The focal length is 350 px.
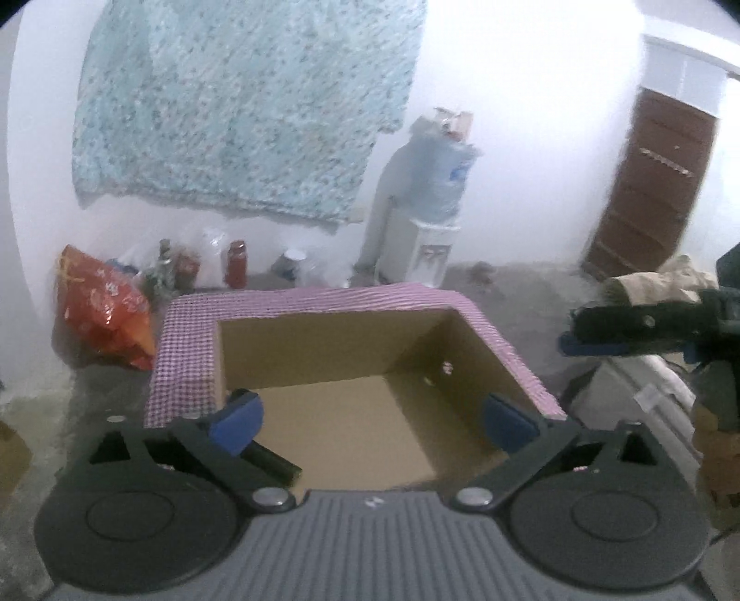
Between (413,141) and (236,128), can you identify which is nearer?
(236,128)

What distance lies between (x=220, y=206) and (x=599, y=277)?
3.01 meters

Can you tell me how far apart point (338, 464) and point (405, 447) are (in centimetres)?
8.3

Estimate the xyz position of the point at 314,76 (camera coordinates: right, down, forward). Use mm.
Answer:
(-229, -962, 1129)

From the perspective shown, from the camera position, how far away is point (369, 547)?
0.160ft

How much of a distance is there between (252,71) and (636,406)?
1.61 metres

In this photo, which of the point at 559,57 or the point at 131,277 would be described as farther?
the point at 559,57

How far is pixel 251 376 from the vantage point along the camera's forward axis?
1.346 feet

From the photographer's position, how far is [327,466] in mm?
350

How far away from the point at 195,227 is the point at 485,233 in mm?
1604

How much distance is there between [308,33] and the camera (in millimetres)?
1005

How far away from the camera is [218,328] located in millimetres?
356

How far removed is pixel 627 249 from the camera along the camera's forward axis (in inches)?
94.40

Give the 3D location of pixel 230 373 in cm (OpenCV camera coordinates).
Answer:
(-17.3, 6.7, 39.8)

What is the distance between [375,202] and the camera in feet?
5.27

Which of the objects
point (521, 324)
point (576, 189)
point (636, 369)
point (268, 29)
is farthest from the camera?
point (576, 189)

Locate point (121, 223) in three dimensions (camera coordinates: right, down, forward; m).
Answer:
(-1.008, -0.381, 1.101)

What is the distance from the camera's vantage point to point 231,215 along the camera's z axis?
4.385 ft

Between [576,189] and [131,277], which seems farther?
[576,189]

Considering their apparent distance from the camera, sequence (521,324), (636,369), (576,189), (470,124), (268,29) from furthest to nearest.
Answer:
(576,189) > (521,324) > (470,124) > (268,29) > (636,369)

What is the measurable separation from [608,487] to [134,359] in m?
1.20

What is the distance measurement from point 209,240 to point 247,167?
1.121 ft

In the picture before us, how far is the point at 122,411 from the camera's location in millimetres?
802
